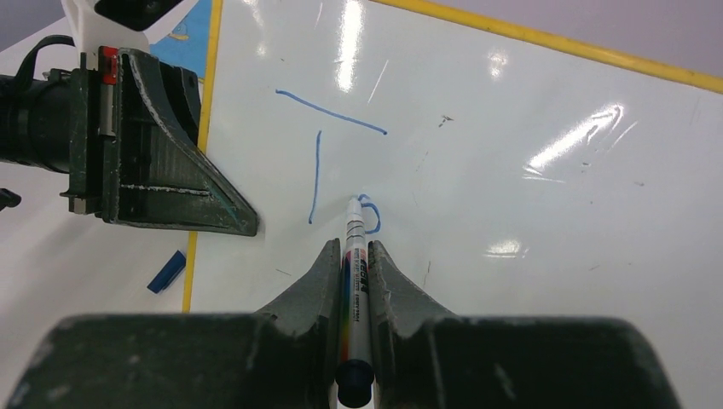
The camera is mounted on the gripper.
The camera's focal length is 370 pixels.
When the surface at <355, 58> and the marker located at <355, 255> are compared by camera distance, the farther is the surface at <355, 58>.
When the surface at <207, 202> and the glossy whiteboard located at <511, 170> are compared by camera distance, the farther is the surface at <207, 202>.
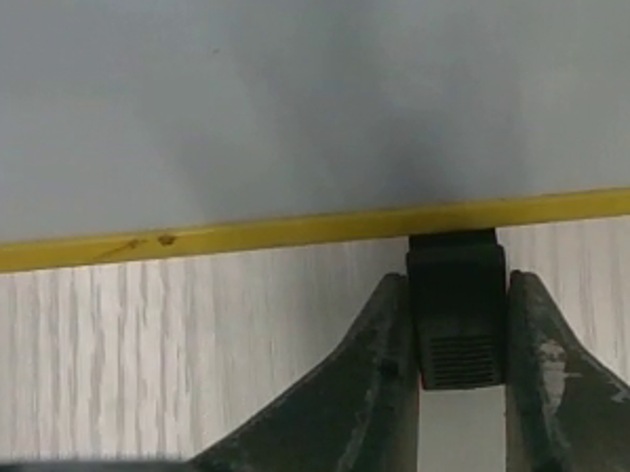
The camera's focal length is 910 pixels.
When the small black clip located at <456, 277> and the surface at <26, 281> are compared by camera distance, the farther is the surface at <26, 281>.
